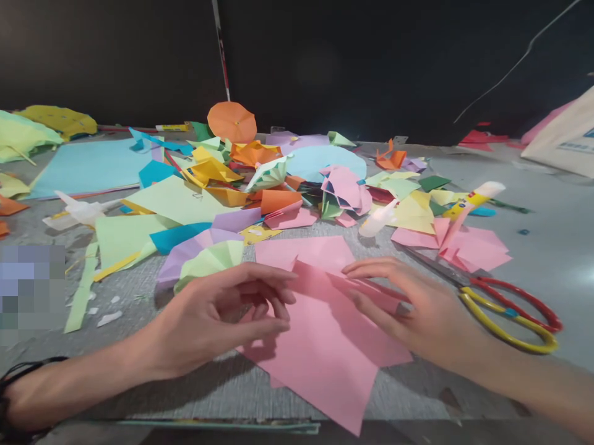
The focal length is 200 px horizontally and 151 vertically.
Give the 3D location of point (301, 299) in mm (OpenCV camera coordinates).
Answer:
(4, 129, 256)

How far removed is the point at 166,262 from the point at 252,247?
0.118m

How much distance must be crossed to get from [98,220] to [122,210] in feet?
0.305

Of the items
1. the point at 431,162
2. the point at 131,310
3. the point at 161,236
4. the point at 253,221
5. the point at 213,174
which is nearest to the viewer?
the point at 131,310

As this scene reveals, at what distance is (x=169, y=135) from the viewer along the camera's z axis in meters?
0.612

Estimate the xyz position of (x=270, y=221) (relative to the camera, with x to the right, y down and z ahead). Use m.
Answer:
(-0.047, -0.002, 0.348)

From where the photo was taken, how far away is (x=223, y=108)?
1.709 ft

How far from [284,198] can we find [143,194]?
23.2 cm

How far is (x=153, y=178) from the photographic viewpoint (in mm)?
341

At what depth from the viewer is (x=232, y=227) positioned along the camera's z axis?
1.016 ft

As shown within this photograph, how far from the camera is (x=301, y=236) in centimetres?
33.7

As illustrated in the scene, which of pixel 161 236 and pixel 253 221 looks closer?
pixel 161 236

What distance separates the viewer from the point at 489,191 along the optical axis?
13.89 inches

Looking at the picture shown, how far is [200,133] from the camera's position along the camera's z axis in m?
0.512

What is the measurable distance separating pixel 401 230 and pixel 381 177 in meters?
0.232

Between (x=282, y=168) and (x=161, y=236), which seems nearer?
(x=161, y=236)

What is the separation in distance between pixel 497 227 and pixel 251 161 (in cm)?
53.3

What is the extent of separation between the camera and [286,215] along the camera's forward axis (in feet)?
1.222

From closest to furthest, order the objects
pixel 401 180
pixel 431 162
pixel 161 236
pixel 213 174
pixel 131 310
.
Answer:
pixel 131 310 → pixel 161 236 → pixel 213 174 → pixel 401 180 → pixel 431 162

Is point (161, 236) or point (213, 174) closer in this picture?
point (161, 236)

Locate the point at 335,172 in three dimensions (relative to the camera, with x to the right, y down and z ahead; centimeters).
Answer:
(7.3, -13.2, 39.7)

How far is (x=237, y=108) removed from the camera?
544 millimetres

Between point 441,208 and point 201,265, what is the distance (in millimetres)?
491
